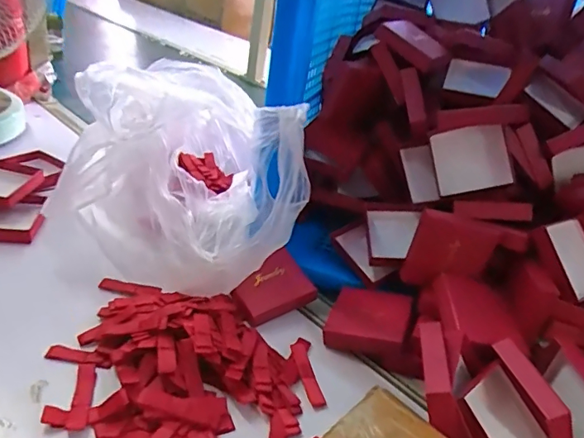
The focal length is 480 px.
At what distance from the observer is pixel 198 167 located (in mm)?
794

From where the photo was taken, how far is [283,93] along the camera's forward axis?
1.776ft

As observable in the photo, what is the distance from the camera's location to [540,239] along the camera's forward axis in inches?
21.45

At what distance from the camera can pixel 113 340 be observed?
48.4 centimetres

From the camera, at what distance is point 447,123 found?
62.8 cm

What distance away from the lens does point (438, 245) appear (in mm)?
551

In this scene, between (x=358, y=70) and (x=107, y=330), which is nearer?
(x=107, y=330)

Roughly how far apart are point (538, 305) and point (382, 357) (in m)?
0.178

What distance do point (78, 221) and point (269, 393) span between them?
343mm

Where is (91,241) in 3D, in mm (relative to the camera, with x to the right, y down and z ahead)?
(-253, 29, 604)

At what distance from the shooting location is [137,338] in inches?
18.72

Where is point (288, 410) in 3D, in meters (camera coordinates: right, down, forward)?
(-0.004, 0.185, 0.463)

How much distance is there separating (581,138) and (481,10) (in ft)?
1.170

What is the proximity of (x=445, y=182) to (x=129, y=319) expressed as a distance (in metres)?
0.417

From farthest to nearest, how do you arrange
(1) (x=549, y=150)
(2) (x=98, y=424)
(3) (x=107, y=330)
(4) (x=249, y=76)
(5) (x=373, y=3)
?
(4) (x=249, y=76), (5) (x=373, y=3), (1) (x=549, y=150), (3) (x=107, y=330), (2) (x=98, y=424)

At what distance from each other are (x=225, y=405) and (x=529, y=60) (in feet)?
1.937

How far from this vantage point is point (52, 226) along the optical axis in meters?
0.610

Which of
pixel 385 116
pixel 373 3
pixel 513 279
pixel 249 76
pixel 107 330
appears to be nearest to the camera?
pixel 107 330

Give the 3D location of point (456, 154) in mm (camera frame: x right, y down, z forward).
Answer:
(214, -85, 623)

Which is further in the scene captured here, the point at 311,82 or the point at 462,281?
the point at 311,82

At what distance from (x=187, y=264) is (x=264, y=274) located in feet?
0.353

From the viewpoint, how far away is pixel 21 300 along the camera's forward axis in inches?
21.66
